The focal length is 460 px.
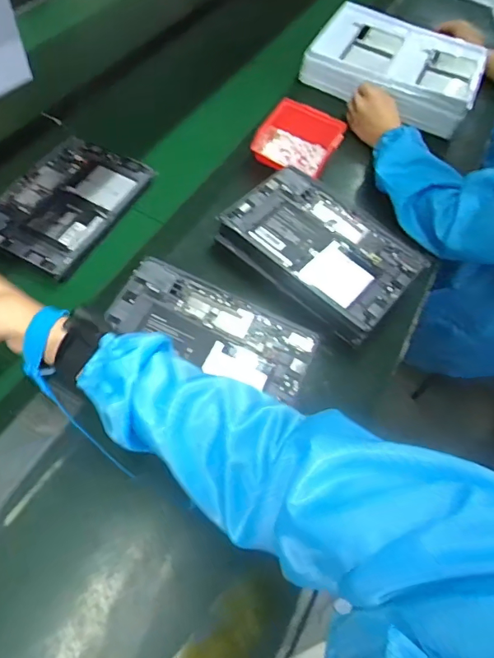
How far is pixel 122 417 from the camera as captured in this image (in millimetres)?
408

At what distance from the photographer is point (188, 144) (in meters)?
0.804

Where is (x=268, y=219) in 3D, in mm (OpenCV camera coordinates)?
(30, -162, 667)

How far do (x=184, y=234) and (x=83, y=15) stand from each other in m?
0.785

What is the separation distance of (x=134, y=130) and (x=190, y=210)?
30.6 centimetres

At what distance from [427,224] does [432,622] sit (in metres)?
0.626

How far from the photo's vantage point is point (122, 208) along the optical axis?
2.241 ft

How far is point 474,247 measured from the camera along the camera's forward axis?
84.4cm

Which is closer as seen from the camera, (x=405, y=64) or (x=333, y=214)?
(x=333, y=214)

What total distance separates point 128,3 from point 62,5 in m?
0.167

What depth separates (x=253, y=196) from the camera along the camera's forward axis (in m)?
0.695

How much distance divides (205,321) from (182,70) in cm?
67.5

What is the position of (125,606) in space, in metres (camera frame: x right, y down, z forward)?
(-0.120, 0.269, 0.458)

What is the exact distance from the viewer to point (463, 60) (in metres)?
1.046

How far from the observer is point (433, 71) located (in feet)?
3.456

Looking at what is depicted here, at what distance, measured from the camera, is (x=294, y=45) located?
987 millimetres

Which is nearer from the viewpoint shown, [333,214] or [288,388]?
[288,388]

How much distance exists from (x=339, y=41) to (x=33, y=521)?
107.8 cm

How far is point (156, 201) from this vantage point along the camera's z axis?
0.731 m

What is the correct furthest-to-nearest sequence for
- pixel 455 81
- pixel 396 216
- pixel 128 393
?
pixel 455 81 > pixel 396 216 > pixel 128 393

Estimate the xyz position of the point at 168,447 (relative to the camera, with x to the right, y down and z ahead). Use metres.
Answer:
(-0.070, 0.103, 0.408)

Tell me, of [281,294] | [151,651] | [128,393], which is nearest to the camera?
[128,393]

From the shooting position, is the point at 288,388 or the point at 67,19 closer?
the point at 288,388
